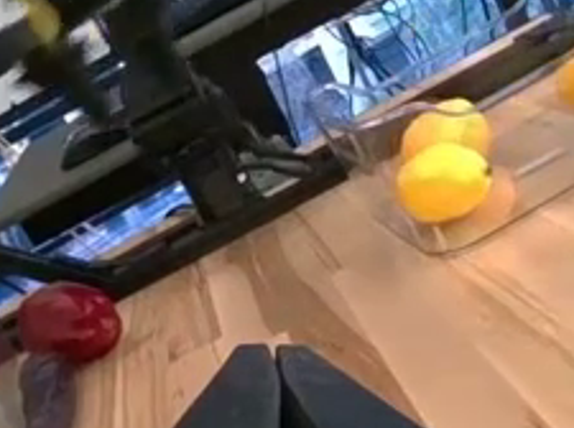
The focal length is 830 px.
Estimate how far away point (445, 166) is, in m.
0.543
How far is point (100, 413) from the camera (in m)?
0.586
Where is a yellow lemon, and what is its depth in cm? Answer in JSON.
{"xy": [442, 182], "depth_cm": 53.8}
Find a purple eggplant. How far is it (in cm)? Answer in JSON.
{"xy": [47, 368], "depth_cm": 65.8}
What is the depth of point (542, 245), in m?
0.490
